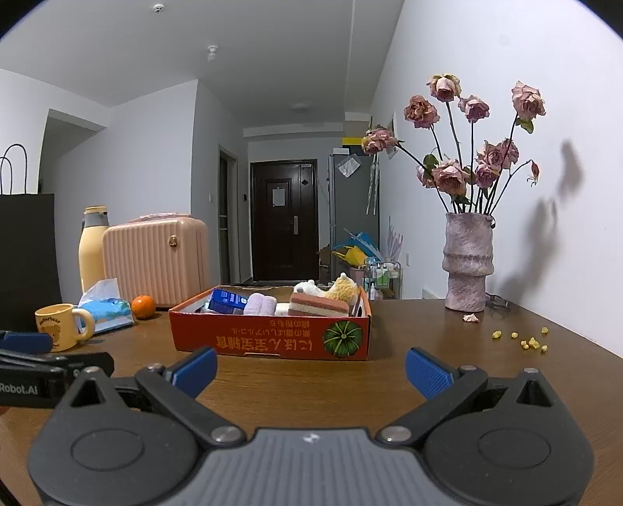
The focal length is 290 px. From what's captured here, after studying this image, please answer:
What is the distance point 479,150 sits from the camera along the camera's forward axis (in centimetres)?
49.4

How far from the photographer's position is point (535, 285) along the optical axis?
60.4 centimetres

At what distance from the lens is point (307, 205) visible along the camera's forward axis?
193.38 inches

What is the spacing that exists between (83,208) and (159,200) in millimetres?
1282

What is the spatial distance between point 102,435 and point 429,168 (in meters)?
0.675

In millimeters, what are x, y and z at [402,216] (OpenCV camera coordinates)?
(702, -498, 2143)

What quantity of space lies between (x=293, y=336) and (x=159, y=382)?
355mm

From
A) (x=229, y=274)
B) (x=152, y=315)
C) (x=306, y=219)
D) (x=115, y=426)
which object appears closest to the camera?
(x=115, y=426)

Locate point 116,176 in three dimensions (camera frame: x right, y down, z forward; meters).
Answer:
(-2.327, -1.241, 2.697)

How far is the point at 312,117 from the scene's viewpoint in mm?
4060

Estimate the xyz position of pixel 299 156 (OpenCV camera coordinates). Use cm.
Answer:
(-22.3, -216.6, 472.7)

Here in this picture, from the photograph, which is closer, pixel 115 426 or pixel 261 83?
pixel 115 426

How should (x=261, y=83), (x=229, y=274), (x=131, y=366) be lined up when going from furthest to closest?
1. (x=229, y=274)
2. (x=261, y=83)
3. (x=131, y=366)

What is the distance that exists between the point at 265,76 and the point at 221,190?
1.793m

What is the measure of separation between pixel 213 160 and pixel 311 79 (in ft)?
5.185

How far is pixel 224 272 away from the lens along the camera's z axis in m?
4.032

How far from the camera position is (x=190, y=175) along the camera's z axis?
2.704m

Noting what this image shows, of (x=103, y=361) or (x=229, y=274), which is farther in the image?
(x=229, y=274)

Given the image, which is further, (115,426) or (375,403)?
(375,403)

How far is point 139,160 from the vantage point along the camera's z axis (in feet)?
8.745

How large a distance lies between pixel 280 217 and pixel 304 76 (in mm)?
2598

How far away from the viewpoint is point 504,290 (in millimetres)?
768

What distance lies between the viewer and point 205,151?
9.951 ft
